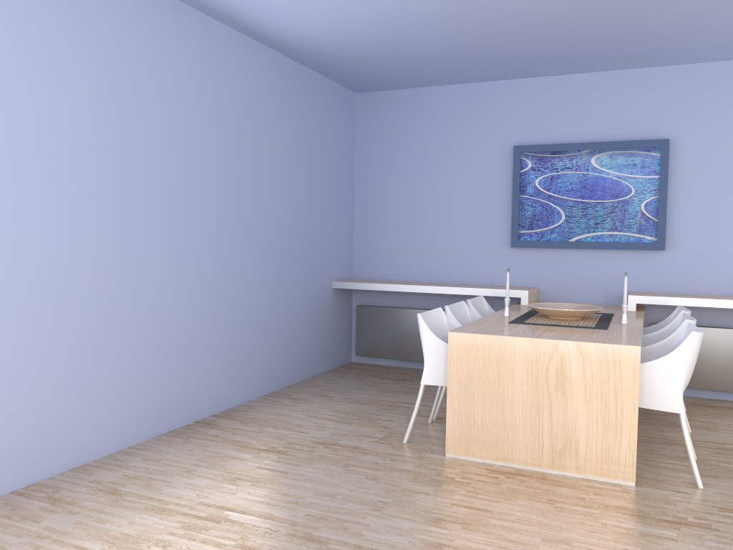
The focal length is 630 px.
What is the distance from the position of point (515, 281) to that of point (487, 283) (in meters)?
0.25

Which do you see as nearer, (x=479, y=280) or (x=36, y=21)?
(x=36, y=21)

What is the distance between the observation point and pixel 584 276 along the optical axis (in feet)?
18.1

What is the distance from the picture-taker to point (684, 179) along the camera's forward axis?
16.9 ft

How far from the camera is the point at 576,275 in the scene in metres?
5.54

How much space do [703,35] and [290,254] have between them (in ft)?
11.3

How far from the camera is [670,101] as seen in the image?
5183 mm

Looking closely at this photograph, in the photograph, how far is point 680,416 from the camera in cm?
327

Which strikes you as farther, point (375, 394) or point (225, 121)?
point (375, 394)

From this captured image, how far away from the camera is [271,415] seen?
444cm

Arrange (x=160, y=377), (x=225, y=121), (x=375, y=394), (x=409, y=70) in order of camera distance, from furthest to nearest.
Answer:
(x=409, y=70), (x=375, y=394), (x=225, y=121), (x=160, y=377)

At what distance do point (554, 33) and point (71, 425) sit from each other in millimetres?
3941

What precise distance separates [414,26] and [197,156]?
5.63 ft

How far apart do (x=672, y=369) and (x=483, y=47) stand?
2.76 m

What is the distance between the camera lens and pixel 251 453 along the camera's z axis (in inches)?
143

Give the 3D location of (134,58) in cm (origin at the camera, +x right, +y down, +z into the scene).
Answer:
(-133, -124, 363)

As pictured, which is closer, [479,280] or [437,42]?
[437,42]

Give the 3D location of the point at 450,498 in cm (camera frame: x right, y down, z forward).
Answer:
(40, 107, 304)

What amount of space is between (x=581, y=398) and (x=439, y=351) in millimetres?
854

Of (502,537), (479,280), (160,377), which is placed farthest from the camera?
(479,280)

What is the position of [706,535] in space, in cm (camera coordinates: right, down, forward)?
(144, 110, 269)

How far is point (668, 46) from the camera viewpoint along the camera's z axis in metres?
4.69

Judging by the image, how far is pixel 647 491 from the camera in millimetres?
3164
